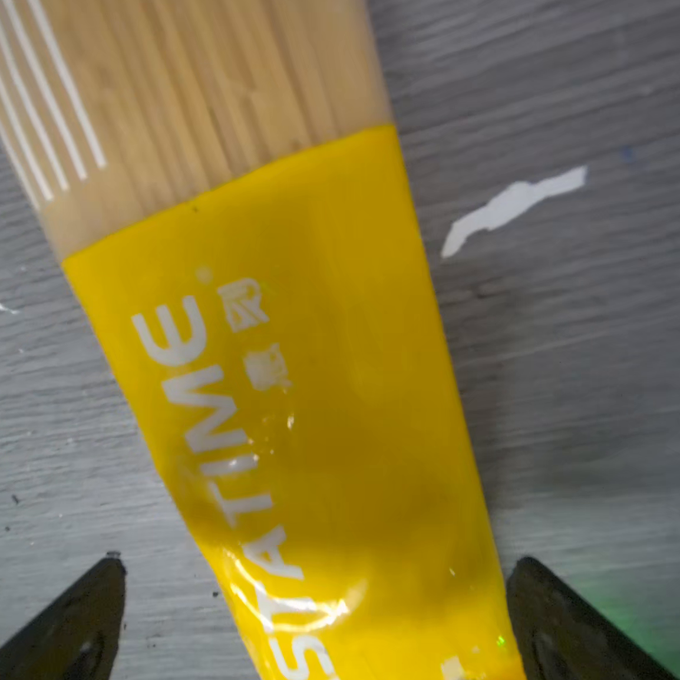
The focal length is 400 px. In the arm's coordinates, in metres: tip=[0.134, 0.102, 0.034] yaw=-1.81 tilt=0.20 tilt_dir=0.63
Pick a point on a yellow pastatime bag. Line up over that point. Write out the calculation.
Yellow pastatime bag: pixel (260, 301)
Going straight down, the gripper lands at: (328, 575)
Error right in the picture ≈ -0.013 m
Error up in the picture ≈ 0.063 m
Picture right, in the arm's axes = (cos(yaw), sin(yaw)) = (cos(-1.81), sin(-1.81)) = (-0.237, -0.972)
Picture up, in the arm's axes = (-sin(yaw), cos(yaw)) = (0.972, -0.237)
Move = error right × picture right + error up × picture up = -0.013 × (-0.237, -0.972) + 0.063 × (0.972, -0.237) = (0.064, -0.002) m
Goal = tip + move = (0.134, 0.102) + (0.064, -0.002) = (0.198, 0.100) m
Length of the move = √(0.064² + (-0.002)²) = 0.064 m
Lined up before moving (within 0.02 m)? 0.064 ≥ 0.02, so no
